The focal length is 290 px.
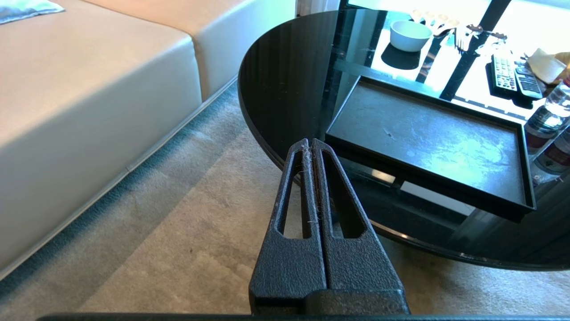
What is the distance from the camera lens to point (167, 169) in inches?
41.66

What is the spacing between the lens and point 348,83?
0.698 metres

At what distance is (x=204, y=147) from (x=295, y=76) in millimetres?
573

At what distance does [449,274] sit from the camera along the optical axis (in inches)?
33.26

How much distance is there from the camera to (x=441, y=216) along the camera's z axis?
1.493 feet

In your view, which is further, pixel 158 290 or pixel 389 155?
pixel 158 290

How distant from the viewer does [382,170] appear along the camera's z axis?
1.685 ft

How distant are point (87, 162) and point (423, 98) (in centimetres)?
81.7

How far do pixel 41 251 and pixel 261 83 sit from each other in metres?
0.790

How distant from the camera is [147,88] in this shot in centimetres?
80.6

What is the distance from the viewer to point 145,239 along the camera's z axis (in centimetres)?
86.8

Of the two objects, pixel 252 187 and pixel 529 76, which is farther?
pixel 252 187

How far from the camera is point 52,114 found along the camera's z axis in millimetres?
598

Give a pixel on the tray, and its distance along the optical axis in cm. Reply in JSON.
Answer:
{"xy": [428, 133], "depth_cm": 58.0}

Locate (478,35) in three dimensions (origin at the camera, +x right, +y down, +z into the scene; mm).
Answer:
(633, -429, 941)

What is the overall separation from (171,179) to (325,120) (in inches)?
25.93

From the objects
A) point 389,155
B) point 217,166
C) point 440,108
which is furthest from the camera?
point 217,166

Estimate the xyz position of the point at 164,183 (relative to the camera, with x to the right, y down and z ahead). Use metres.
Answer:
(-0.418, 0.057, 1.016)
